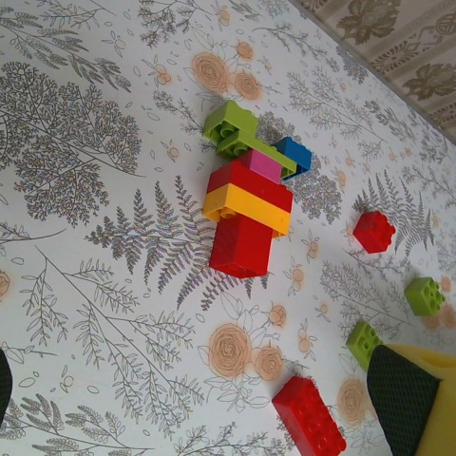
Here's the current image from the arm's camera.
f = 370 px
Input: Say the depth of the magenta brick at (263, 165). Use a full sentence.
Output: In this image, the depth of the magenta brick at (263, 165) is roughly 29.5 centimeters.
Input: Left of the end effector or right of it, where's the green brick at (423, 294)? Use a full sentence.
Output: For alignment with the green brick at (423, 294), the direction of travel is right.
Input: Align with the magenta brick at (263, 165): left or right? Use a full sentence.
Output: From the hand's current position, the magenta brick at (263, 165) is to the right.
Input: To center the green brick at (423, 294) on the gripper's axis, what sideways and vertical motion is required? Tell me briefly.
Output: Move the gripper 25.9 centimeters right and 16.5 centimeters down.
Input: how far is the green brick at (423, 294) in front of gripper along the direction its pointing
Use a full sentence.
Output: Only counting the approach direction, the green brick at (423, 294) is forward of the fingertip plane by 25.6 centimeters.
